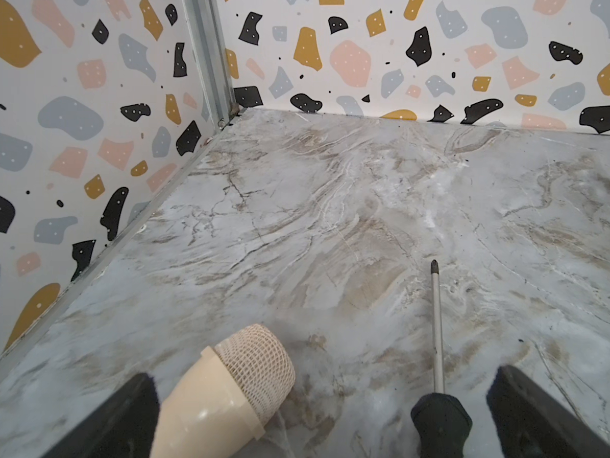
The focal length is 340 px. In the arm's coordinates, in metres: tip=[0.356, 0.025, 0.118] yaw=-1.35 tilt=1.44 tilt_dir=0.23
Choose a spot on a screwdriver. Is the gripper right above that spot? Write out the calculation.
Screwdriver: at (438, 374)
Where the gripper would land: below the picture
Gap right in the picture ≈ 0.062 m
Gap up in the picture ≈ 0.058 m
Picture right, in the arm's axes = (cos(yaw), sin(yaw)) = (cos(-1.35), sin(-1.35)) = (0.219, -0.976)
Picture up, in the arm's axes = (-sin(yaw), cos(yaw)) = (0.976, 0.219)
Move = gap right × picture right + gap up × picture up = 0.062 × (0.219, -0.976) + 0.058 × (0.976, 0.219) = (0.070, -0.048) m
Goal = tip + move = (0.356, 0.025) + (0.070, -0.048) = (0.426, -0.023) m
Distance to move = √(0.070² + (-0.048)²) = 0.085 m
Lined up (within 0.02 m)? 0.085 ≥ 0.02, so no
